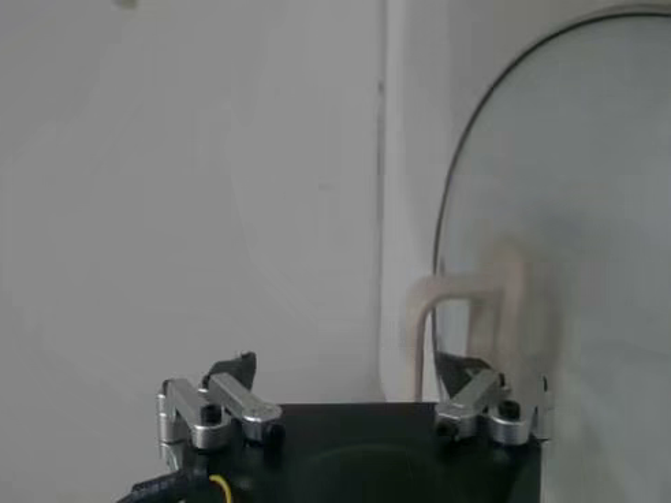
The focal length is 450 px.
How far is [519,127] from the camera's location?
228 millimetres

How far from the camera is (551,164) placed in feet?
0.668

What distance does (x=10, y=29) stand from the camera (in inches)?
16.49

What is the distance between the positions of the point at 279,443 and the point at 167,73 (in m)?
0.416

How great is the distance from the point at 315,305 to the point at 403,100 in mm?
256

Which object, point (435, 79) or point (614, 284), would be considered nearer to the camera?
point (614, 284)

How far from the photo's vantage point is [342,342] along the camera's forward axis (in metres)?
0.565

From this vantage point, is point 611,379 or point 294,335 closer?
point 611,379

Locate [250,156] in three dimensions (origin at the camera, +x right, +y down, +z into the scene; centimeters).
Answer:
(-9.2, -10.3, 48.6)

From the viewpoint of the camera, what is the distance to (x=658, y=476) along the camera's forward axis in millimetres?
155

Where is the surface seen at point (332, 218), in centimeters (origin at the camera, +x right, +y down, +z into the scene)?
(-0.4, -3.8, 52.0)

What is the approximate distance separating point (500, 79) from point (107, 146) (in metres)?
0.392

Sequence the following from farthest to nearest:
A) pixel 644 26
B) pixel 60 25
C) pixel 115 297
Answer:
pixel 115 297 → pixel 60 25 → pixel 644 26

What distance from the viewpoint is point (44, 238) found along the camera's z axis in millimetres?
474

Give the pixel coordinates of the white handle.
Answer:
(440, 289)

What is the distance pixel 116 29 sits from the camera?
433 mm

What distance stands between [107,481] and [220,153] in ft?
1.464

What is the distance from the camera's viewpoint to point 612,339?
17.2cm
